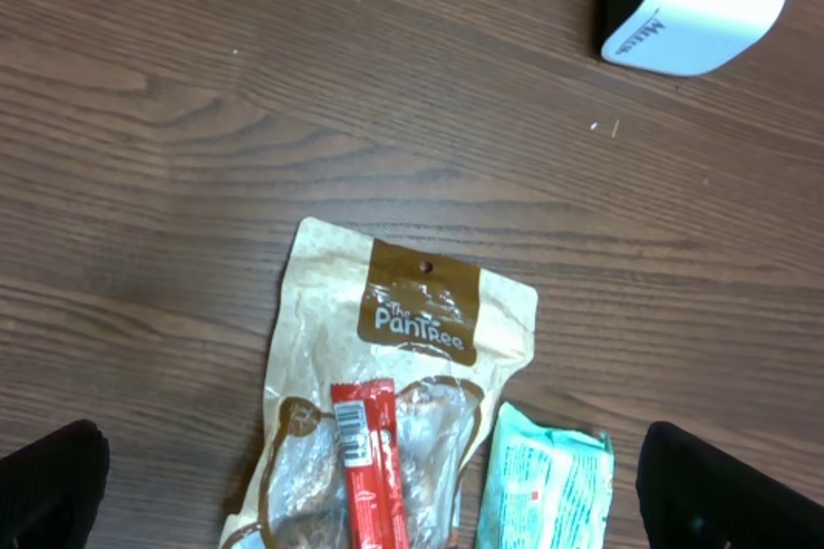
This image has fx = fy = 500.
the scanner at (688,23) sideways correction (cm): right: 18.9
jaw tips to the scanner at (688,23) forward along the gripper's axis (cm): 25.7
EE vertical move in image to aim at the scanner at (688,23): up
